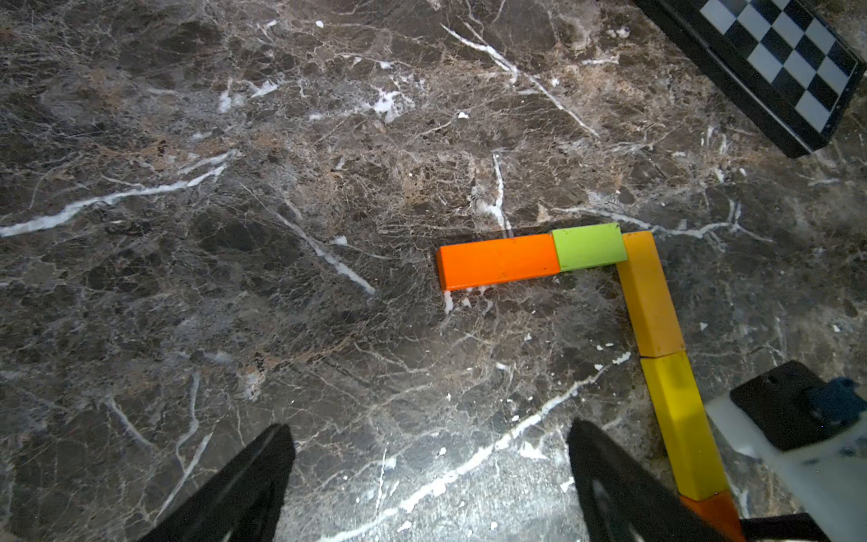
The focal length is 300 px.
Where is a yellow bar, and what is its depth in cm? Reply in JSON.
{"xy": [693, 454], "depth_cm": 21.4}
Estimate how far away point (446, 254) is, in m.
0.212
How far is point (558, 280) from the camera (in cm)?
23.9
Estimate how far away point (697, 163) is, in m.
0.292
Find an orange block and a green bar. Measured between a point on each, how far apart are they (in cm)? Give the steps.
Orange block: pixel (504, 260), depth: about 21.9 cm
Green bar: pixel (588, 245), depth: about 23.3 cm
Gap in the image plane: about 7.0 cm
Depth gap = 23.3 - 21.9 = 1.4 cm
Straight-line distance = sqrt(gap in the image plane^2 + depth gap^2) = sqrt(7.0^2 + 1.4^2) = 7.1 cm
